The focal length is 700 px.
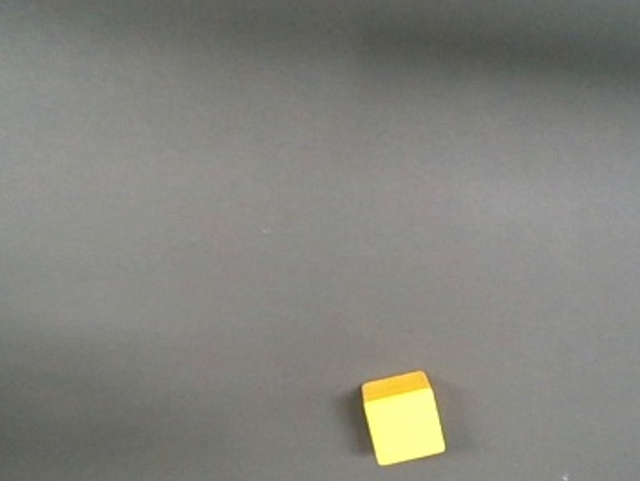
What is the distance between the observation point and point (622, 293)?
0.538 metres

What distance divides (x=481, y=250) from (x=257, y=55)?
223 mm

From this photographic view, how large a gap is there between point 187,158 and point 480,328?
25.9 cm

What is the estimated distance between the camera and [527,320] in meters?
0.540

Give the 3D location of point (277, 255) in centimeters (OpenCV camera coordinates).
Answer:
(-3.2, 1.2, 53.7)

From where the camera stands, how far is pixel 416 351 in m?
0.543

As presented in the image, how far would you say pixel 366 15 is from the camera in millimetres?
523

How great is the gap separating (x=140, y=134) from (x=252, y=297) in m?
0.149

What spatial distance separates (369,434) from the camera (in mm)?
548

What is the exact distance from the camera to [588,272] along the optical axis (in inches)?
21.12

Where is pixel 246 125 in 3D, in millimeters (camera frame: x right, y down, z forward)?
(-55, -85, 530)

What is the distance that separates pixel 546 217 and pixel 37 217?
1.278 feet

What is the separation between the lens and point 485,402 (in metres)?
0.545

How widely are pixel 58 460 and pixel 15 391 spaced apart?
65 millimetres

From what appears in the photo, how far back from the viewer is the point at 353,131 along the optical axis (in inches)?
20.85

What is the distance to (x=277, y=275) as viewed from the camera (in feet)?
1.768

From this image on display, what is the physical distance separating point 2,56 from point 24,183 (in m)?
0.094

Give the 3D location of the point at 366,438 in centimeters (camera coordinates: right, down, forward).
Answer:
(3.7, 15.8, 54.9)
